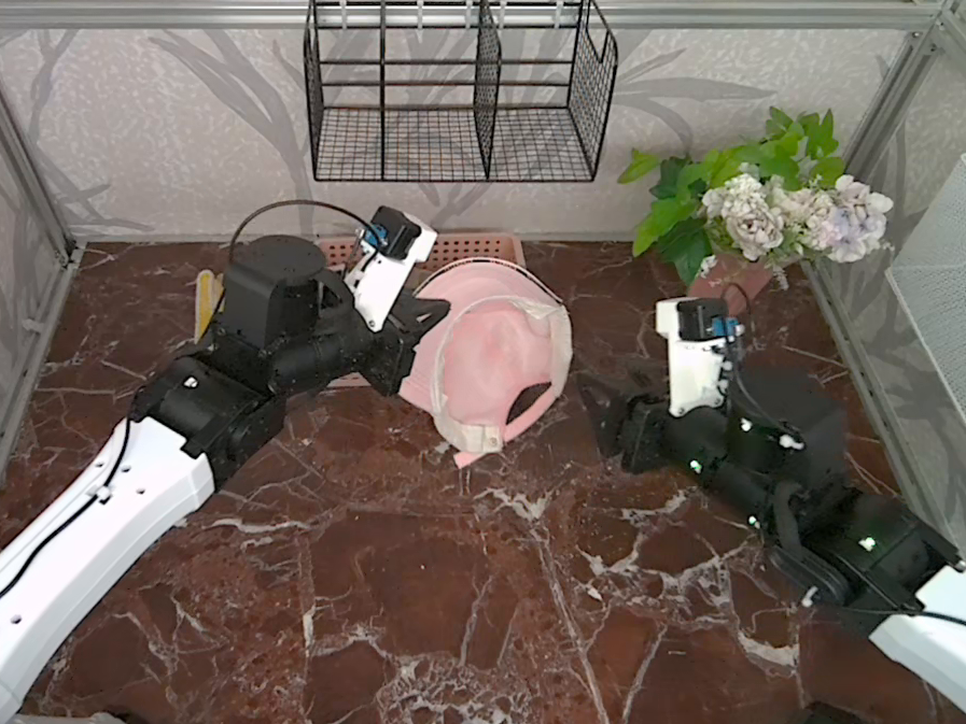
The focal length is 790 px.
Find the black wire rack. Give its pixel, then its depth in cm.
(402, 89), 107.5 cm
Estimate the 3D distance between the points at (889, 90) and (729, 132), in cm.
19.9
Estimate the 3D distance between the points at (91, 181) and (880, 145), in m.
1.13
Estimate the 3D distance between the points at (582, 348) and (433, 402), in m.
0.38
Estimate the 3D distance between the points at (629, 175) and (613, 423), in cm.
43.5
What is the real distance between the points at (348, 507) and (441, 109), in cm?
56.2
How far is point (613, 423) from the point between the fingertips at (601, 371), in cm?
8.9
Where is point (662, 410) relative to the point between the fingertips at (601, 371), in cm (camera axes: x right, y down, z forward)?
2.3, 2.2, -10.1
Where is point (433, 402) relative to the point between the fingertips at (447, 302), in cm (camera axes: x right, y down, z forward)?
-1.0, 9.9, 7.4
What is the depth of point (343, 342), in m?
0.61
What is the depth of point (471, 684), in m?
0.82
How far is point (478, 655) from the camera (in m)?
0.84
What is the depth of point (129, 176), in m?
1.18
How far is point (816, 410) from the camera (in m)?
0.51
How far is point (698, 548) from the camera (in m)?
0.92
